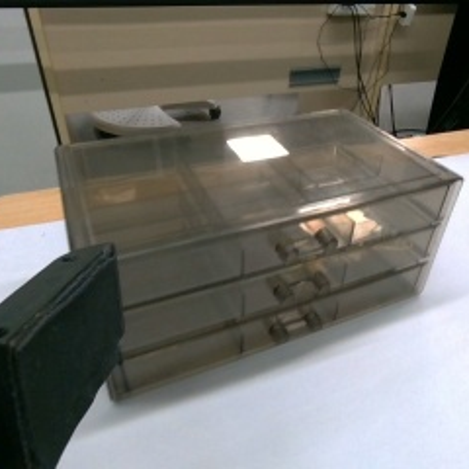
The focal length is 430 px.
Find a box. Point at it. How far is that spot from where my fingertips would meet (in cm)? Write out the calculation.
Where the fingertips would meet: at (298, 262), depth ≈ 11.4 cm
Box: at (272, 219), depth ≈ 22.0 cm
Forward = object depth - fingertip depth = 22.0 - 11.4 = 10.6 cm
Right of the fingertips ≈ -0.4 cm
Down from the fingertips ≈ -1.5 cm
Distance = √(forward² + right² + down²) = √(10.6² + (-0.4)² + (-1.5)²) = 10.7 cm
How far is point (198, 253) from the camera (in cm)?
21.0
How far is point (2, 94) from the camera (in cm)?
115.9
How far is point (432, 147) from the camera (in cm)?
59.6
